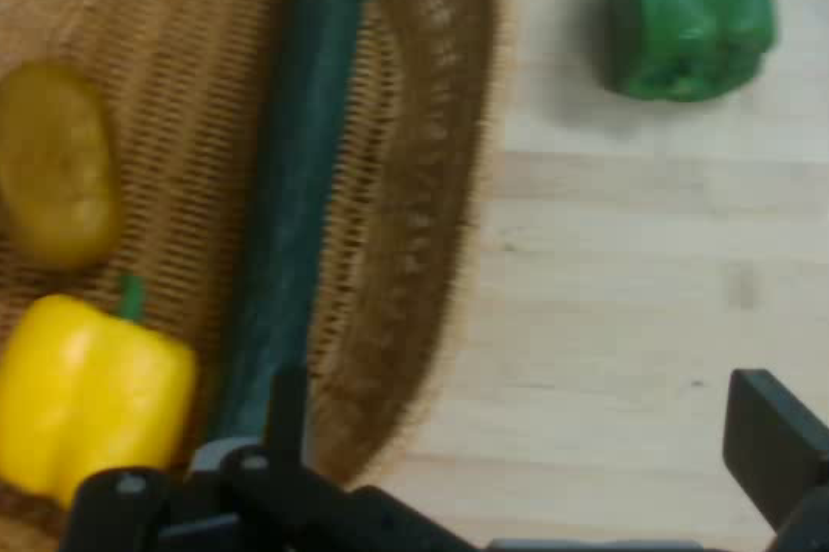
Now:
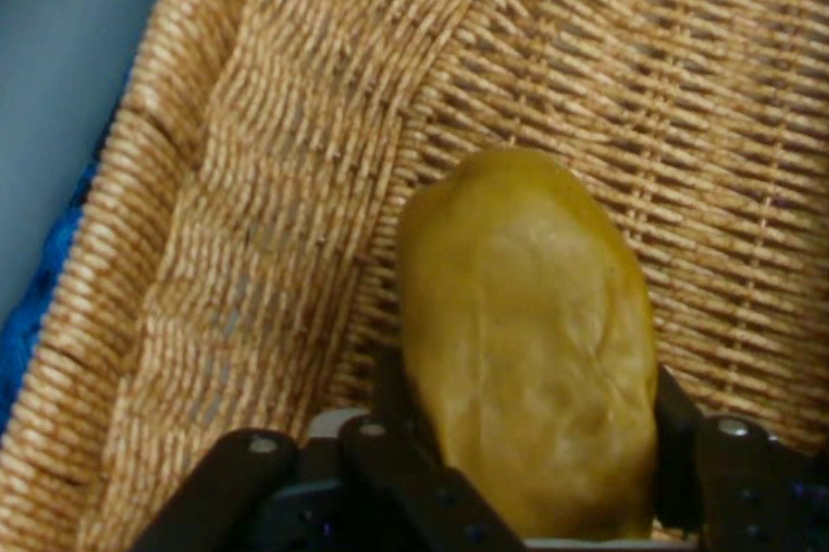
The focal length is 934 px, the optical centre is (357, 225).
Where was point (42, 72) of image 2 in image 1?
out of view
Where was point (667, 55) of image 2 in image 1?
[186, 11]
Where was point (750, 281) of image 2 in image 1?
[217, 117]
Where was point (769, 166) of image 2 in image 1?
[232, 64]
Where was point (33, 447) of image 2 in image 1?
out of view
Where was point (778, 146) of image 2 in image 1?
[236, 54]
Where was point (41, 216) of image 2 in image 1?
out of view
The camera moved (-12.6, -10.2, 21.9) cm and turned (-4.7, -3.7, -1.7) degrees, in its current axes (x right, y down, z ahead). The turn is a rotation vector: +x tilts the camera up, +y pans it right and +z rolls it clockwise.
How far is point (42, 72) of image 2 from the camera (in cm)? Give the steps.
In image 1: out of view, so can't triangulate
Depth ~ 46.6 cm
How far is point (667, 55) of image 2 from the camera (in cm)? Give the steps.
In image 1: (186, 11)
Lens distortion: small
Without the rotation = (186, 11) rotated by (4.7, 3.7, 1.7) degrees = (252, -73)
Shift in x = 252 - 667 = -415 px
Pixels from centre = 252 - 357 = -105 px
Depth = (focal length * move right - pixels from centre * move ahead) / shift = (934 * (-12.6) - (-105) * 21.9) / (-415) = (-11768.4 - (-2299.5)) / (-415) = -9468.9 / (-415) = 22.8 cm
